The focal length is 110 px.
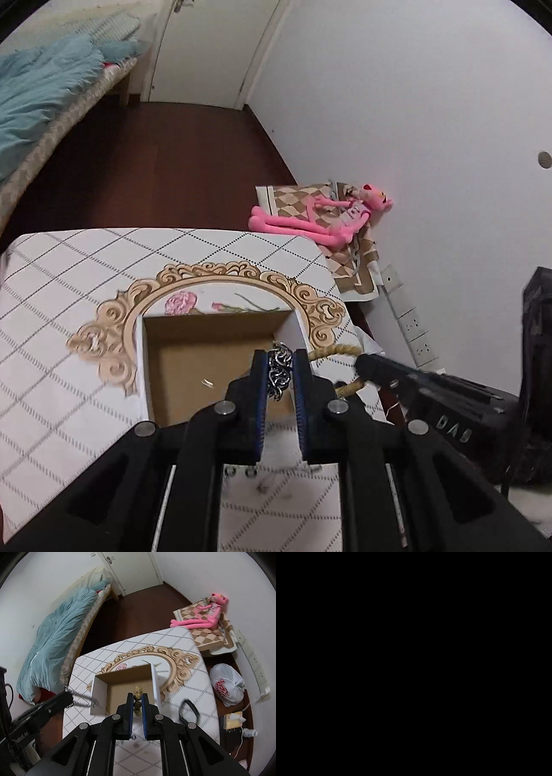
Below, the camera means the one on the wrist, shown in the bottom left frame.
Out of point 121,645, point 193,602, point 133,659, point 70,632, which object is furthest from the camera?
point 193,602

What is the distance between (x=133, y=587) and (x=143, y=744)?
8.163 ft

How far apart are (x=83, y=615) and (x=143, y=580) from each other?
1721 mm

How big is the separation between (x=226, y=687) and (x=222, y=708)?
8.00 inches

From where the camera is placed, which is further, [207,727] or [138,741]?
[138,741]

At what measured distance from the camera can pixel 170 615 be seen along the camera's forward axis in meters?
1.105

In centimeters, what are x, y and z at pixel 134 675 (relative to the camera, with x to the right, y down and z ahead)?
(-0.7, 1.6, 29.9)

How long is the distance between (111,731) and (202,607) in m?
0.881

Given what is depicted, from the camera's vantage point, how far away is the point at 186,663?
29.4 centimetres

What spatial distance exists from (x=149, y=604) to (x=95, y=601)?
800mm

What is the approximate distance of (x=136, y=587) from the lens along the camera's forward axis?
5.870 ft

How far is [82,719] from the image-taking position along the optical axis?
0.325m

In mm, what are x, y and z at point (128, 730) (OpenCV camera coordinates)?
(-7, 44, 68)

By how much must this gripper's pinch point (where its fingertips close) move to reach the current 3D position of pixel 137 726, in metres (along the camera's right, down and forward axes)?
(0.000, 0.118, 0.128)

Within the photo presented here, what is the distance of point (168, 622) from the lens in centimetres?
105.3

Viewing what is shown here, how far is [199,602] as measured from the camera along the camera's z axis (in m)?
0.638

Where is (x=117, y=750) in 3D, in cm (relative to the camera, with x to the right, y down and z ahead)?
(-5.7, 23.2, 23.6)

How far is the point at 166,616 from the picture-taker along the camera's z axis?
1.107 meters

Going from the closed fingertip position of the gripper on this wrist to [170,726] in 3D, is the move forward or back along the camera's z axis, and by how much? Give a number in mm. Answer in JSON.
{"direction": "back", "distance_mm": 62}

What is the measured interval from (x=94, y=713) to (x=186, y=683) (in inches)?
10.44

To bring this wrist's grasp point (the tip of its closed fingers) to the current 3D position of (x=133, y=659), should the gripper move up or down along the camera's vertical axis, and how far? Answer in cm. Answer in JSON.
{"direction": "up", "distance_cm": 6.9}

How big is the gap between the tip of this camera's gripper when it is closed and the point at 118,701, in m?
0.202

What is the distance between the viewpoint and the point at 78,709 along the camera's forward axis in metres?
0.355

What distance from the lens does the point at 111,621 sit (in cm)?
147.7

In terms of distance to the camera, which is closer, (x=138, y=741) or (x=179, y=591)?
(x=138, y=741)

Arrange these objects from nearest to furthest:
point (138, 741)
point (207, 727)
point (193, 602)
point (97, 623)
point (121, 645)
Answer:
point (207, 727) < point (138, 741) < point (121, 645) < point (193, 602) < point (97, 623)

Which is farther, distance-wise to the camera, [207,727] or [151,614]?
[151,614]
